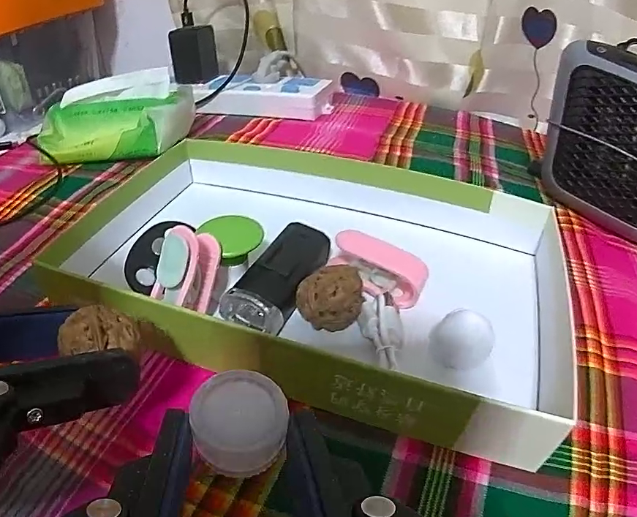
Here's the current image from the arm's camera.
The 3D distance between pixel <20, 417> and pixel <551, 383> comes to 188 mm.
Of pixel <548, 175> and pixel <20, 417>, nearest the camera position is pixel <20, 417>.
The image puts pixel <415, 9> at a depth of 426 mm.
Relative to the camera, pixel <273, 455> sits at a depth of 110 mm.
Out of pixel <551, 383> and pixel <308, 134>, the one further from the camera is pixel <308, 134>.
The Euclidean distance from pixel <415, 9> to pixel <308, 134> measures 196 mm.
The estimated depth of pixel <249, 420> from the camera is 113 mm.
